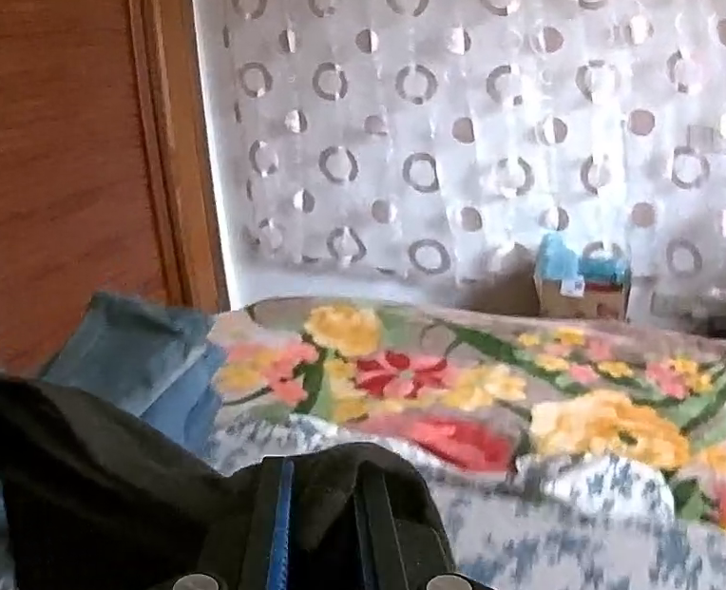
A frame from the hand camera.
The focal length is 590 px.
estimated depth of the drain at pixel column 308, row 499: not in this picture
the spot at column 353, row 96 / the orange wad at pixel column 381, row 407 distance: orange wad not found
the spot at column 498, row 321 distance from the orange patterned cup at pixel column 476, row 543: not in the image
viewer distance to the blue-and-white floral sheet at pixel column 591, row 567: 0.40m
